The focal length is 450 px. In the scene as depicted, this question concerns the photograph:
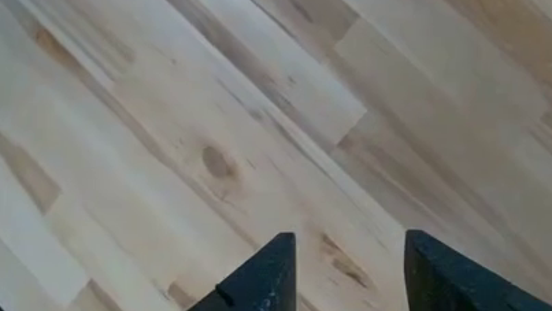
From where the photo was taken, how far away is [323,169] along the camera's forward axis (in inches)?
12.98

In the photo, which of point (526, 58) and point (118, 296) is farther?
point (118, 296)

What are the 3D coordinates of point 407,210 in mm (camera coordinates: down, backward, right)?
(40, -313, 95)

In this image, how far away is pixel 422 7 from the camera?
0.998 ft

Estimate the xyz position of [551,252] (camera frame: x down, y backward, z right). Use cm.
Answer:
(6.6, -28.6, 18.8)

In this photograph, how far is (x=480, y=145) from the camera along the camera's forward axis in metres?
0.30

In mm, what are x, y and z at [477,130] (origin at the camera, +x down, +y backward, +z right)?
(-17, -297, 139)

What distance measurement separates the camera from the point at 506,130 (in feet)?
0.96

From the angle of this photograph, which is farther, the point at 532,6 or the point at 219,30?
the point at 219,30

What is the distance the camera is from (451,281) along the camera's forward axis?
74 millimetres

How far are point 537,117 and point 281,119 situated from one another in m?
0.18

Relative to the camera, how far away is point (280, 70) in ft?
1.10

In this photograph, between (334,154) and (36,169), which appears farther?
(36,169)

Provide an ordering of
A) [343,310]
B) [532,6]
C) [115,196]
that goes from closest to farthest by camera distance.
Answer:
[532,6], [343,310], [115,196]

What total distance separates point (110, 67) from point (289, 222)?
19.5cm

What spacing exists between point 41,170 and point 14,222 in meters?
0.06

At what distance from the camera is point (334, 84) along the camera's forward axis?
1.064 feet

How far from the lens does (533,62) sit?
0.934 feet

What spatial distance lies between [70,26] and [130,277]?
0.708 ft

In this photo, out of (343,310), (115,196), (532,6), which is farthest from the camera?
(115,196)

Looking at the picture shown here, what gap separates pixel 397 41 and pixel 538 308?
0.27 meters

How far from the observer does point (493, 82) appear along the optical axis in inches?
11.52

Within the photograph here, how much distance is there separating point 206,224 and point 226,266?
0.04 meters
